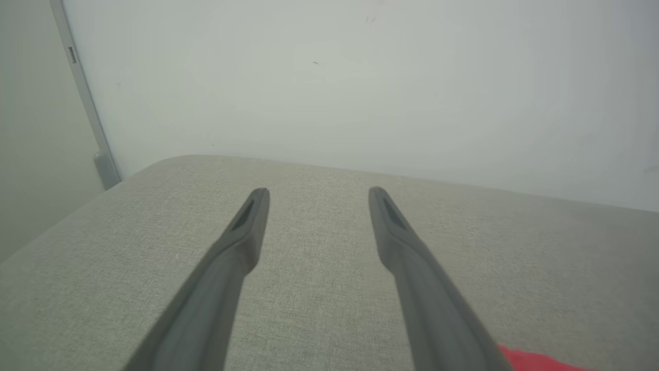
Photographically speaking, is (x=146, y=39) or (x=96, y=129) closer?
(x=146, y=39)

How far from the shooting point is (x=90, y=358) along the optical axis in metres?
0.173

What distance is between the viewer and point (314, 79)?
0.579 m

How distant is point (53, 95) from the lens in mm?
595

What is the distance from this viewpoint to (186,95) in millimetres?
644

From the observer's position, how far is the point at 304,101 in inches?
23.93

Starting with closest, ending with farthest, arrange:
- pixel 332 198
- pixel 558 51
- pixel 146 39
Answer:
pixel 332 198
pixel 558 51
pixel 146 39

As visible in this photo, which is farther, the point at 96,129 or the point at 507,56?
the point at 96,129

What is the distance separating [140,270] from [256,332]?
0.452 ft

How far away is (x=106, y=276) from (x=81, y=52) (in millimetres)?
726

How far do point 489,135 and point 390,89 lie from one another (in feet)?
0.858

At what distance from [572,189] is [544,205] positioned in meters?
0.360

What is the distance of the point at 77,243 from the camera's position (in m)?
0.271

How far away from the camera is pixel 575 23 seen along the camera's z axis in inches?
18.24

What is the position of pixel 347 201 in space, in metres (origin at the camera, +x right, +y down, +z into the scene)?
(0.028, 0.036, 0.367)

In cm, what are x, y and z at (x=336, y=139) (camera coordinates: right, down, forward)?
(2.1, -9.5, 64.1)

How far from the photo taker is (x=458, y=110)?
1.873 feet

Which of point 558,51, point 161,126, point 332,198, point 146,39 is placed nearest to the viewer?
point 332,198

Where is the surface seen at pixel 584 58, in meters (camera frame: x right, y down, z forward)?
(0.528, -0.244, 0.489)

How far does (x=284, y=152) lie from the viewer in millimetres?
680

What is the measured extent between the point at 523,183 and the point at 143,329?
31.27 inches

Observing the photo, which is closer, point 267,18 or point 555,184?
point 267,18

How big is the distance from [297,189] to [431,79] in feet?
1.290
